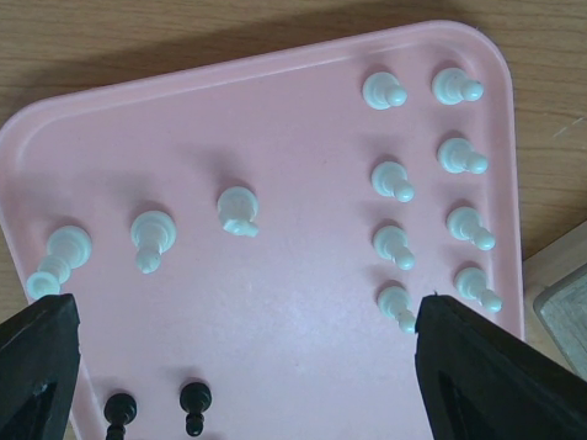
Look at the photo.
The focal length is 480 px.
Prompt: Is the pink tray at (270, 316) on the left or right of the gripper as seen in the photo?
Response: right

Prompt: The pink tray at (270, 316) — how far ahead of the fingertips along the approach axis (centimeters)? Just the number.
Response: 10.5

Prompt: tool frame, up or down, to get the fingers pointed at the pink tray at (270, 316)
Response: down

